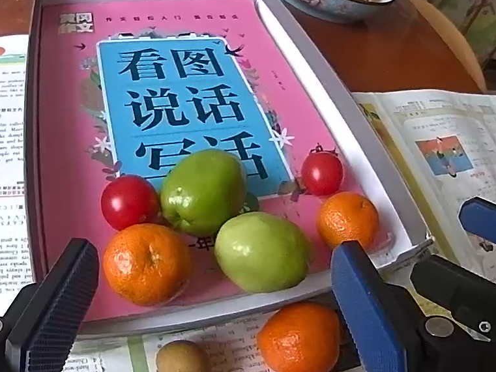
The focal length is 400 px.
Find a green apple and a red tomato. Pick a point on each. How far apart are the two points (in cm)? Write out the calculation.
Green apple: at (261, 251), depth ~ 18.9 cm
Red tomato: at (130, 199), depth ~ 20.2 cm
Difference across the image ~ 7.0 cm
Depth difference = 20.2 - 18.9 = 1.3 cm
Distance = sqrt(difference across the image**2 + depth difference**2) = sqrt(7.0**2 + 1.3**2) = 7.1 cm
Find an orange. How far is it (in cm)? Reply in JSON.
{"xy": [297, 343], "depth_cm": 17.1}
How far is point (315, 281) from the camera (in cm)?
21.5
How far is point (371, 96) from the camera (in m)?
0.37
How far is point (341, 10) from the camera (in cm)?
41.7
